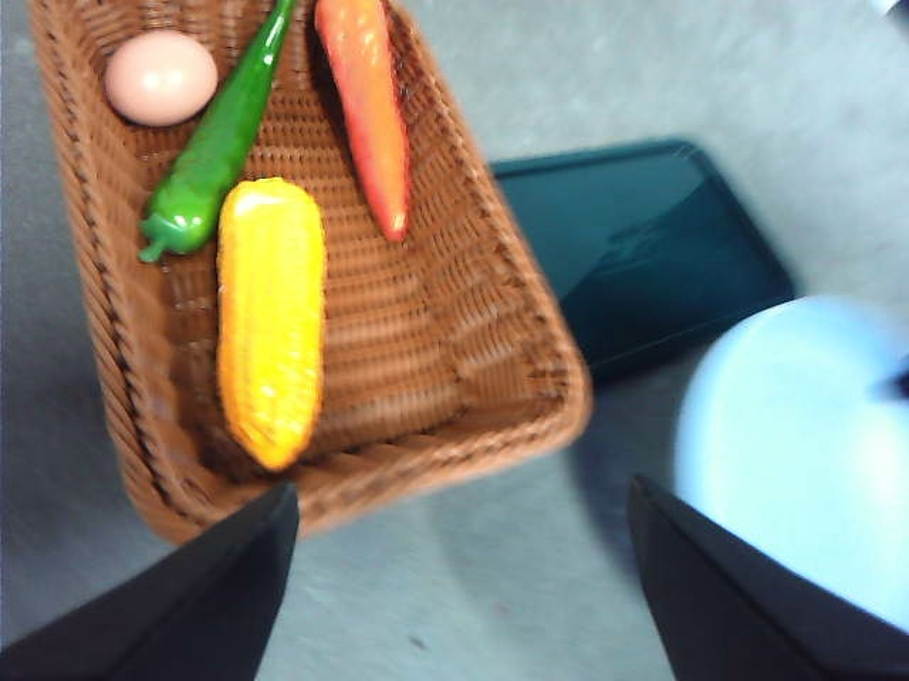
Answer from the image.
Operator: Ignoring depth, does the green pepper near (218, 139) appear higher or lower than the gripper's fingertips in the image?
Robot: Higher
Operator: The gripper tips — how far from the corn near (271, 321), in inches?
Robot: Approximately 7.0 inches
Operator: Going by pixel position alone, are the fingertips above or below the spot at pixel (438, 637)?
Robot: Above
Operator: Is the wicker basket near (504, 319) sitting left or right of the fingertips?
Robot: Right
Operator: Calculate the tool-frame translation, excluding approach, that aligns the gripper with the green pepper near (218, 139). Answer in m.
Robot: Left by 0.126 metres / up by 0.052 metres
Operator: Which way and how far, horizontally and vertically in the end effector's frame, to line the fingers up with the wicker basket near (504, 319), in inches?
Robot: Right by 0.8 inches / down by 1.3 inches
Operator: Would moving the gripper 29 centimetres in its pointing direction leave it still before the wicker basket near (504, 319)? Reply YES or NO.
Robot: NO
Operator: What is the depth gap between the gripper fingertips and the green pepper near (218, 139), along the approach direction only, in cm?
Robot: Approximately 23.7 centimetres
